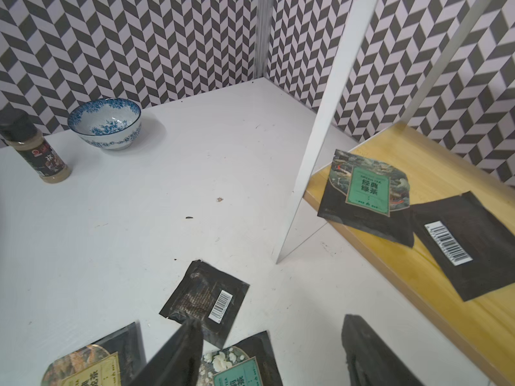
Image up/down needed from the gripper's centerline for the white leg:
up
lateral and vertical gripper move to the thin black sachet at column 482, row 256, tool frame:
right 17.4 cm, then down 2.3 cm
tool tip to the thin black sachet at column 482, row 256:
19.1 cm
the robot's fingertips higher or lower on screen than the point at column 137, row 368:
higher
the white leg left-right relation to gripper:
right
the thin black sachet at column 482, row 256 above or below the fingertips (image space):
above
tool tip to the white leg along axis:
7.7 cm
